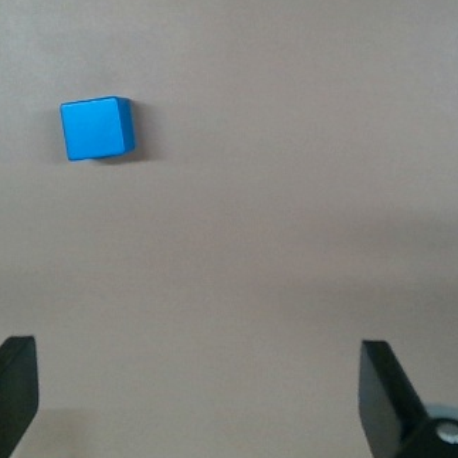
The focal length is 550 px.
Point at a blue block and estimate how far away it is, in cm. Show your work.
Location: (97, 124)
Opposite edges: (64, 133), (132, 123)
Apparent span = √((132 - 64)² + (133 - 123)²) = 69 px
Real span ≈ 5.6 cm
Depth = focal length × real span / apparent span = 550 × 5.6 / 69 = 44.6 cm
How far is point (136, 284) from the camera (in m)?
0.517
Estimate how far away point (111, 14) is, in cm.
49.5
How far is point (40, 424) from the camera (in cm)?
53.1
